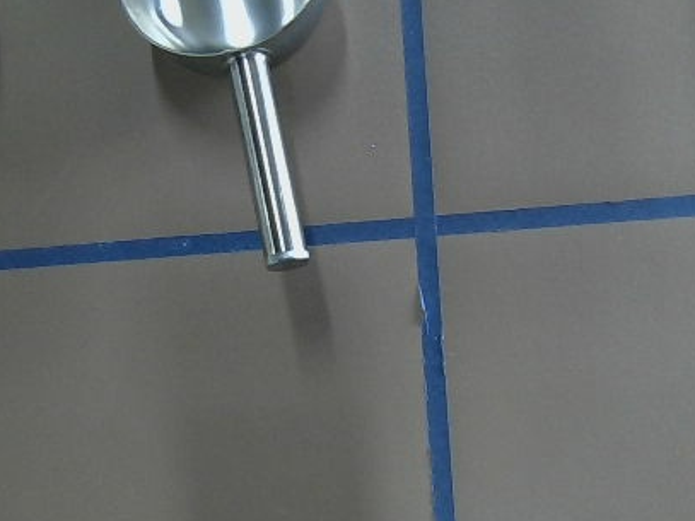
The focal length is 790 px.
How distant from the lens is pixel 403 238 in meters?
0.38

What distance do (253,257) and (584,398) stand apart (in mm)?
171

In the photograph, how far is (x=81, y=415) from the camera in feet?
1.28

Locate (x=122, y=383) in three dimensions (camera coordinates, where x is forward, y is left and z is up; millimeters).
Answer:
(390, 110, -60)

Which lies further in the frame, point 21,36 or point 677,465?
point 21,36

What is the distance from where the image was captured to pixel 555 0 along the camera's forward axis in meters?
0.38

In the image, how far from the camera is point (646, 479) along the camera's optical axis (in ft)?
1.16

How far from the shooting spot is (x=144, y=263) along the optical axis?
394 millimetres

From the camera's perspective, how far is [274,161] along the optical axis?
33.7 centimetres

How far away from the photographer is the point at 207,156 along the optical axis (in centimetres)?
39.4

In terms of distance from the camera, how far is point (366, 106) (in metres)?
0.39

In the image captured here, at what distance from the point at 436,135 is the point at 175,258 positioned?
0.462 ft

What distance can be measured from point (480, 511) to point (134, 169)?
9.29 inches

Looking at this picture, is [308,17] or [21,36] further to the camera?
[21,36]

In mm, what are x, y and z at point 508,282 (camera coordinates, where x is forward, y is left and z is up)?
(370, -76, -10)

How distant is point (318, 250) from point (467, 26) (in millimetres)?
129

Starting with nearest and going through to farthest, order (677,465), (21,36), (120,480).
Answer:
(677,465) < (120,480) < (21,36)

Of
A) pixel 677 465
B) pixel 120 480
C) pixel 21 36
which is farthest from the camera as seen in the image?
pixel 21 36

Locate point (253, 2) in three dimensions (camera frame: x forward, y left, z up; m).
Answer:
(0.373, 0.043, 0.119)

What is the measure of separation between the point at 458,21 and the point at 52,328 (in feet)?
0.82

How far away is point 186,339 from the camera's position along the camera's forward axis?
388 mm

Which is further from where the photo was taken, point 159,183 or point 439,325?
point 159,183

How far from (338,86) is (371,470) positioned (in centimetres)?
18.6
